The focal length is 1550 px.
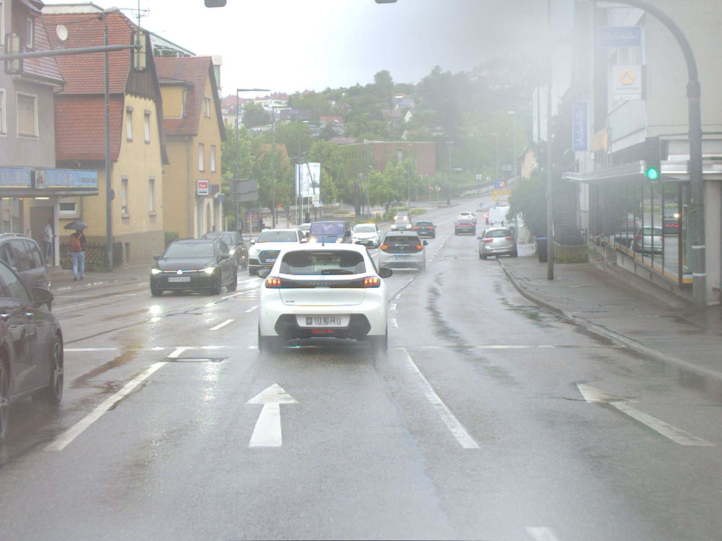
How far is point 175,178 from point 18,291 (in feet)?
202

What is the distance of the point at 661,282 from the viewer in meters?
38.9

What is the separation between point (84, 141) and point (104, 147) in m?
0.93

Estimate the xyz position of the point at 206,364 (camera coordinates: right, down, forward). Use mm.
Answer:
(-1822, 1099, 18194)

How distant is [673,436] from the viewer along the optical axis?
471 inches

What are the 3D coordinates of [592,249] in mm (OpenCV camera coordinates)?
(9808, -868, 65670)

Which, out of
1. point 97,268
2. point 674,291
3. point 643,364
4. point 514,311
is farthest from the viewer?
point 97,268

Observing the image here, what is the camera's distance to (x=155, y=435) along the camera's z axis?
11.9 m

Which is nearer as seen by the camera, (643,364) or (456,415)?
(456,415)

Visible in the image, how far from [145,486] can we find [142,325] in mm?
17006

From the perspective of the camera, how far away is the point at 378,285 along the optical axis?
19.2m

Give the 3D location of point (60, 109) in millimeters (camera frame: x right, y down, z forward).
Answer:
(-10525, -5602, 54112)

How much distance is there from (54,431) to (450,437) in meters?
2.93

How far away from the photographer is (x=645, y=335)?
2288cm

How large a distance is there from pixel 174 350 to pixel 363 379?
5.08 m

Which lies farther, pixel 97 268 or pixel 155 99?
pixel 155 99

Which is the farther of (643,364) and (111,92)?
(111,92)

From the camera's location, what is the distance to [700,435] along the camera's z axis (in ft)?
39.1

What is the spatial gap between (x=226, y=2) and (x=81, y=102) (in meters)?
35.2

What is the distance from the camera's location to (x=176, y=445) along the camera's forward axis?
11.2m

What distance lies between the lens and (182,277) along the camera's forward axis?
131ft

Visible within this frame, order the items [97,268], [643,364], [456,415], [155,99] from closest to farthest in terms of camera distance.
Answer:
[456,415] → [643,364] → [97,268] → [155,99]

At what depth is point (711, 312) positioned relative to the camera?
28.3m
